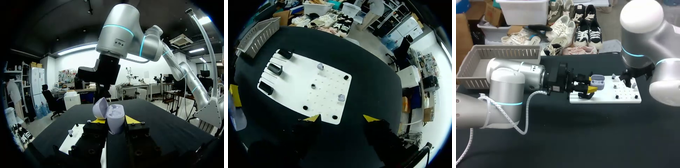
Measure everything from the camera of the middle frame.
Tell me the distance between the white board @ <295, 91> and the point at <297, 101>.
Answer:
1.0 inches
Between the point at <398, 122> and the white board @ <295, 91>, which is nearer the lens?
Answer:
The white board @ <295, 91>
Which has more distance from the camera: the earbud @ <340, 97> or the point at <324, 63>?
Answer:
The point at <324, 63>
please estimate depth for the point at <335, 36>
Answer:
11.0 inches
